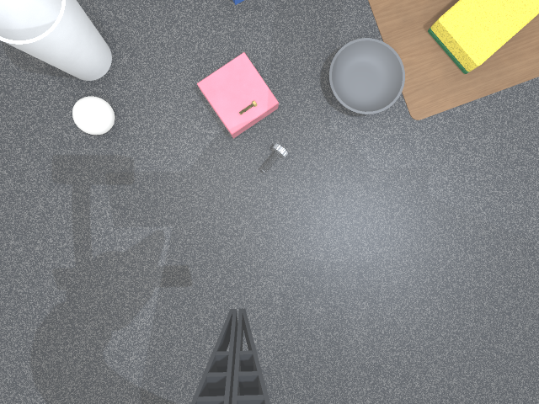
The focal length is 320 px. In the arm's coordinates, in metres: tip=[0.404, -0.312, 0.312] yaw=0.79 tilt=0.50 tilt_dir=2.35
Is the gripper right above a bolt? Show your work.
Bolt: at (274, 157)
Going straight down, the gripper lands at: (252, 244)
Gap right in the image ~ 0.029 m
Gap up in the image ~ 0.105 m
Image right, in the arm's axes = (cos(yaw), sin(yaw)) = (cos(0.79), sin(0.79)) = (0.704, 0.710)
Image up, in the arm's axes = (-sin(yaw), cos(yaw)) = (-0.710, 0.704)
Move = gap right * image right + gap up * image up = 0.029 * (0.704, 0.710) + 0.105 * (-0.710, 0.704) = (-0.054, 0.095) m
New position = tip + move = (0.404, -0.312) + (-0.054, 0.095) = (0.350, -0.217) m
Distance to move = sqrt((-0.054)**2 + 0.095**2) = 0.109 m
Lined up (within 0.02 m)? 0.109 >= 0.02, so no
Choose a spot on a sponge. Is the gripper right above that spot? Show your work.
Sponge: at (480, 29)
Going straight down, the gripper lands at: (252, 244)
Gap right in the image ~ 0.271 m
Gap up in the image ~ 0.250 m
Image right, in the arm's axes = (cos(yaw), sin(yaw)) = (cos(0.79), sin(0.79)) = (0.704, 0.710)
Image up, in the arm's axes = (-sin(yaw), cos(yaw)) = (-0.710, 0.704)
Move = gap right * image right + gap up * image up = 0.271 * (0.704, 0.710) + 0.250 * (-0.710, 0.704) = (0.013, 0.368) m
New position = tip + move = (0.404, -0.312) + (0.013, 0.368) = (0.417, 0.056) m
Distance to move = sqrt(0.013**2 + 0.368**2) = 0.368 m
Lined up (within 0.02 m)? 0.368 >= 0.02, so no
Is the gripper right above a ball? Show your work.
Ball: at (93, 115)
Going straight down, the gripper lands at: (252, 244)
Gap right in the image ~ -0.170 m
Gap up in the image ~ 0.150 m
Image right, in the arm's axes = (cos(yaw), sin(yaw)) = (cos(0.79), sin(0.79)) = (0.704, 0.710)
Image up, in the arm's axes = (-sin(yaw), cos(yaw)) = (-0.710, 0.704)
Move = gap right * image right + gap up * image up = -0.170 * (0.704, 0.710) + 0.150 * (-0.710, 0.704) = (-0.226, -0.015) m
New position = tip + move = (0.404, -0.312) + (-0.226, -0.015) = (0.178, -0.327) m
Distance to move = sqrt((-0.226)**2 + (-0.015)**2) = 0.226 m
Lined up (within 0.02 m)? 0.226 >= 0.02, so no
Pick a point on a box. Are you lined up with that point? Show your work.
Box: at (238, 94)
Going straight down, the gripper lands at: (252, 244)
Gap right in the image ~ -0.013 m
Gap up in the image ~ 0.178 m
Image right, in the arm's axes = (cos(yaw), sin(yaw)) = (cos(0.79), sin(0.79)) = (0.704, 0.710)
Image up, in the arm's axes = (-sin(yaw), cos(yaw)) = (-0.710, 0.704)
Move = gap right * image right + gap up * image up = -0.013 * (0.704, 0.710) + 0.178 * (-0.710, 0.704) = (-0.136, 0.116) m
New position = tip + move = (0.404, -0.312) + (-0.136, 0.116) = (0.268, -0.196) m
Distance to move = sqrt((-0.136)**2 + 0.116**2) = 0.179 m
Lined up (within 0.02 m)? 0.179 >= 0.02, so no
